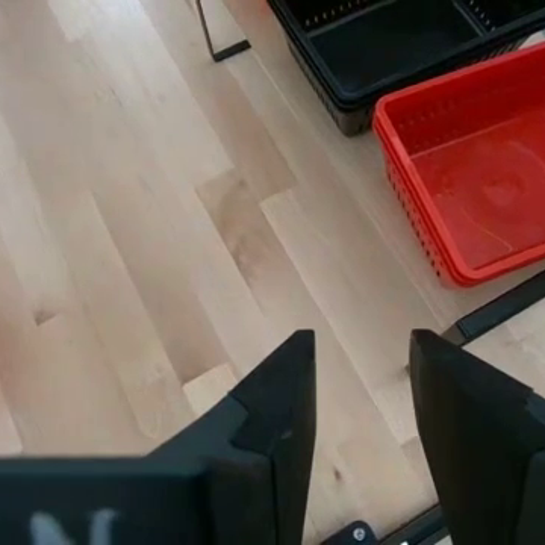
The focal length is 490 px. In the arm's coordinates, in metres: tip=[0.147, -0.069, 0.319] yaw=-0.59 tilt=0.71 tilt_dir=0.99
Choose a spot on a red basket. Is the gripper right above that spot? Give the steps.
Red basket: pixel (542, 149)
Spot straight below the gripper: (326, 428)
Offset right in the picture ≈ 0.146 m
Offset up in the picture ≈ 0.174 m
Picture right, in the arm's axes = (cos(yaw), sin(yaw)) = (cos(-0.59), sin(-0.59)) = (0.831, -0.556)
Picture up, in the arm's axes = (-sin(yaw), cos(yaw)) = (0.556, 0.831)
Move = offset right × picture right + offset up × picture up = 0.146 × (0.831, -0.556) + 0.174 × (0.556, 0.831) = (0.218, 0.063) m
Target = tip + move = (0.147, -0.069) + (0.218, 0.063) = (0.365, -0.006) m
Distance to move = √(0.218² + 0.063²) = 0.227 m
Lined up (within 0.02 m)? 0.227 ≥ 0.02, so no
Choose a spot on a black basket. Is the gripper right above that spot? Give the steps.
Black basket: pixel (370, 46)
Spot straight below the gripper: (326, 428)
Offset right in the picture ≈ 0.032 m
Offset up in the picture ≈ 0.262 m
Picture right, in the arm's axes = (cos(yaw), sin(yaw)) = (cos(-0.59), sin(-0.59)) = (0.831, -0.556)
Picture up, in the arm's axes = (-sin(yaw), cos(yaw)) = (0.556, 0.831)
Move = offset right × picture right + offset up × picture up = 0.032 × (0.831, -0.556) + 0.262 × (0.556, 0.831) = (0.172, 0.200) m
Target = tip + move = (0.147, -0.069) + (0.172, 0.200) = (0.319, 0.131) m
Distance to move = √(0.172² + 0.200²) = 0.264 m
Lined up (within 0.02 m)? 0.264 ≥ 0.02, so no
